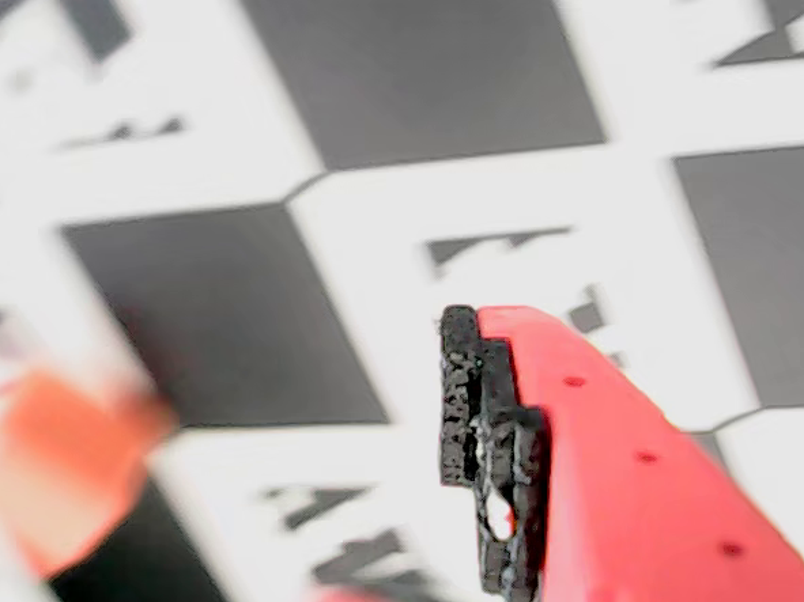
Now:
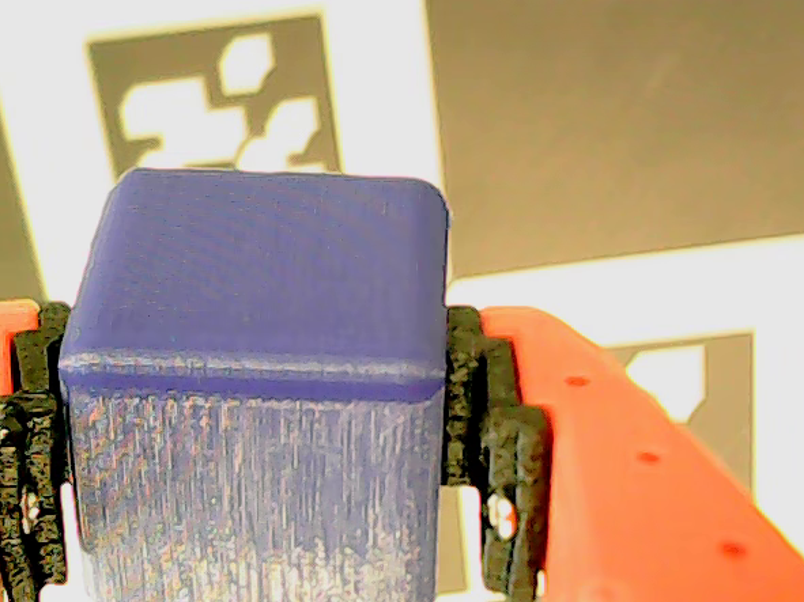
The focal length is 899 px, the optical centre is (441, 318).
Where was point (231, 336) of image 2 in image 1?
out of view
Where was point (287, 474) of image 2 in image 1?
out of view
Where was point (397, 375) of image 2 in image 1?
out of view
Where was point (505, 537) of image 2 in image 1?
moved
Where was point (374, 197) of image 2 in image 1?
out of view
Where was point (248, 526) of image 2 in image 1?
out of view
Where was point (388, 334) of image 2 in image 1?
out of view
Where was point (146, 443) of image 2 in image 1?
out of view
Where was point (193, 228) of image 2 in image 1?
out of view
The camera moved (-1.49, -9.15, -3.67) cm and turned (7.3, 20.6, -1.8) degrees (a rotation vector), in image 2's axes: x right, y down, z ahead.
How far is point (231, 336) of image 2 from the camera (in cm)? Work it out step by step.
Match in image 1: out of view, so can't triangulate
Depth by eye ≈ 10.6 cm
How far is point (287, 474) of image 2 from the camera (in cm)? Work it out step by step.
Match in image 1: out of view, so can't triangulate
Depth by eye ≈ 10.9 cm
